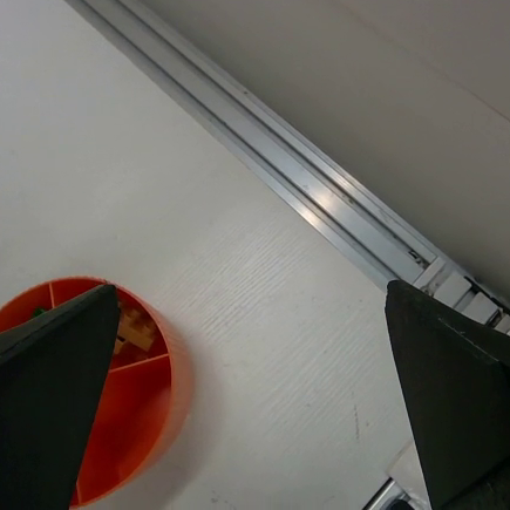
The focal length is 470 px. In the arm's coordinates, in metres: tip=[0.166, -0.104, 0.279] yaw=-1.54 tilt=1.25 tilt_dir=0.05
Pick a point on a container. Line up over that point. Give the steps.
Container: at (130, 416)
Where the gripper would land: (282, 368)
Offset right in the image ≈ -0.115 m
Offset up in the image ≈ -0.037 m
Image right, in the arm's axes = (cos(yaw), sin(yaw)) = (cos(-1.54), sin(-1.54)) = (0.031, -1.000)
Image up, in the arm's axes = (-sin(yaw), cos(yaw)) = (1.000, 0.031)
Move = offset right × image right + offset up × image up = -0.115 × (0.031, -1.000) + (-0.037) × (1.000, 0.031) = (-0.041, 0.114) m
New position = tip + move = (0.166, -0.104) + (-0.041, 0.114) = (0.125, 0.010) m
Distance to move = √((-0.041)² + 0.114²) = 0.121 m
Lined up to begin with (within 0.02 m)? 0.121 ≥ 0.02, so no
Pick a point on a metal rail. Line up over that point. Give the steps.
Metal rail: at (359, 229)
Where the gripper would land: (282, 368)
Offset right in the image ≈ 0.078 m
Offset up in the image ≈ 0.131 m
Image right, in the arm's axes = (cos(yaw), sin(yaw)) = (cos(-1.54), sin(-1.54)) = (0.031, -1.000)
Image up, in the arm's axes = (-sin(yaw), cos(yaw)) = (1.000, 0.031)
Move = offset right × image right + offset up × image up = 0.078 × (0.031, -1.000) + 0.131 × (1.000, 0.031) = (0.133, -0.074) m
New position = tip + move = (0.166, -0.104) + (0.133, -0.074) = (0.299, -0.178) m
Distance to move = √(0.133² + (-0.074)²) = 0.152 m
Lined up to begin with (within 0.02 m)? 0.152 ≥ 0.02, so no
